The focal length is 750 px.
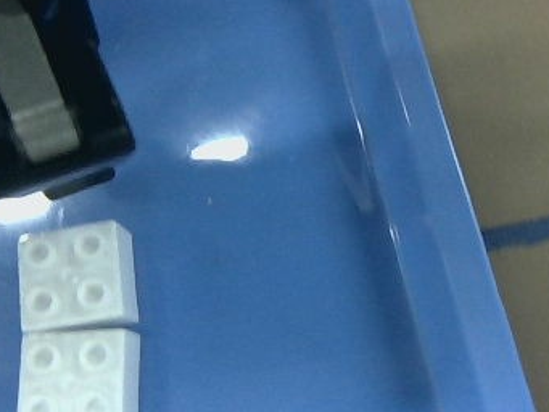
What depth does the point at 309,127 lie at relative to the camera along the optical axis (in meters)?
0.280

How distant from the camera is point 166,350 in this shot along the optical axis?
0.263m

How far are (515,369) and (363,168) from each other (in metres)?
0.092

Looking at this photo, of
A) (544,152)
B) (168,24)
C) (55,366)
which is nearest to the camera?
(55,366)

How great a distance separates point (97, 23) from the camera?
29.9cm

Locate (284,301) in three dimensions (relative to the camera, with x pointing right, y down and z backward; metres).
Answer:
(0.004, 0.033, -0.263)

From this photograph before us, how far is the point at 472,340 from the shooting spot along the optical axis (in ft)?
0.735

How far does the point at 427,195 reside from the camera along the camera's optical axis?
23.8 centimetres

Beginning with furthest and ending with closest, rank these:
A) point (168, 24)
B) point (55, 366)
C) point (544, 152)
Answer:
point (168, 24), point (544, 152), point (55, 366)

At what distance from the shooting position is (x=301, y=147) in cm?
27.8

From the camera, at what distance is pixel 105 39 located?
297 mm

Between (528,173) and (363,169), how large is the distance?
0.062m

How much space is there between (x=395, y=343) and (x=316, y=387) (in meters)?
0.030

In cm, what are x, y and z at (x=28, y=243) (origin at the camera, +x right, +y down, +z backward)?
(-7.9, 1.2, -25.6)

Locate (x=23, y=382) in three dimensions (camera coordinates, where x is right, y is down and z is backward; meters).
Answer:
(-0.077, 0.054, -0.245)

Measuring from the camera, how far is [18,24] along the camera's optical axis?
0.474ft

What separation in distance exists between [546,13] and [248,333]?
0.169 metres

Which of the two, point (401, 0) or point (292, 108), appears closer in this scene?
point (401, 0)

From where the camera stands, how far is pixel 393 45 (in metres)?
0.253

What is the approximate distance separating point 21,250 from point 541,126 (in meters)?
0.188

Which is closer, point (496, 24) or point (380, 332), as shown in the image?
point (380, 332)

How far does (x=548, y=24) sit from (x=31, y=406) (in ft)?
0.749

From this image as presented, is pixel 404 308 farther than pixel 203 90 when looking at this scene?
No
